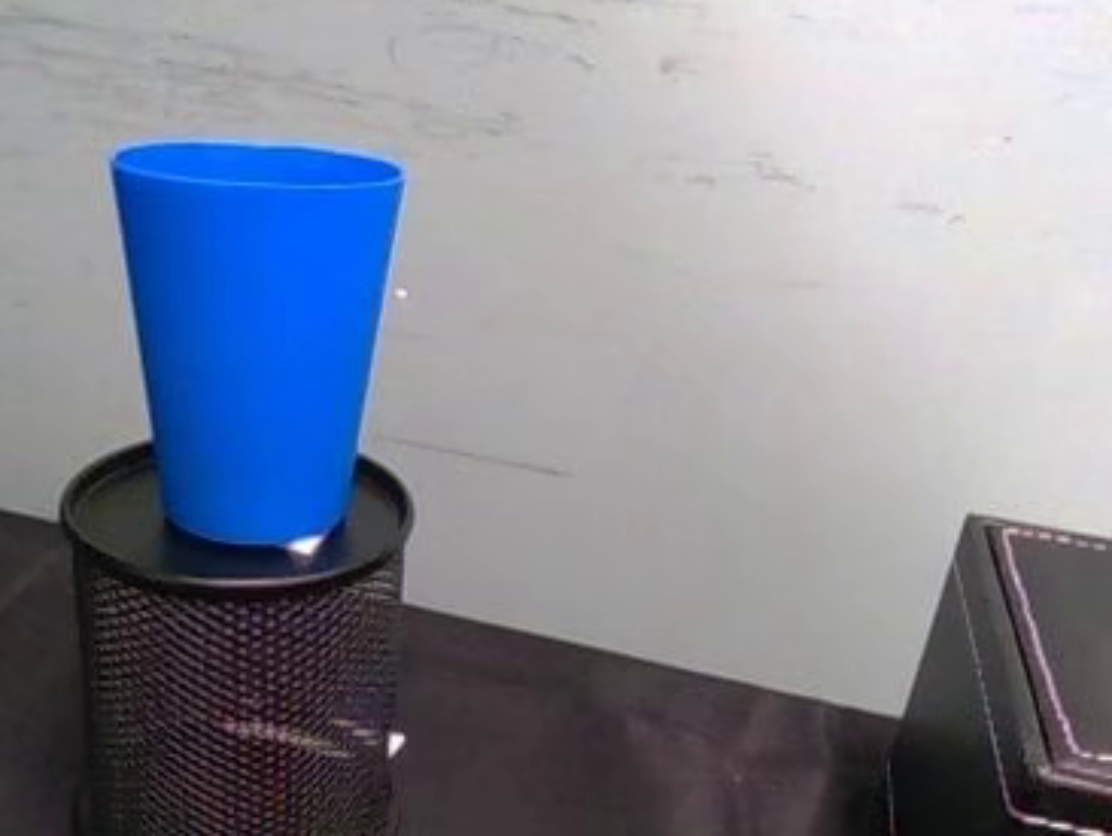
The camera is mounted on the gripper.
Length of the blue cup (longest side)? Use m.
0.095

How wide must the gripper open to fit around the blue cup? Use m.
0.049

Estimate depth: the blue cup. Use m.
0.234

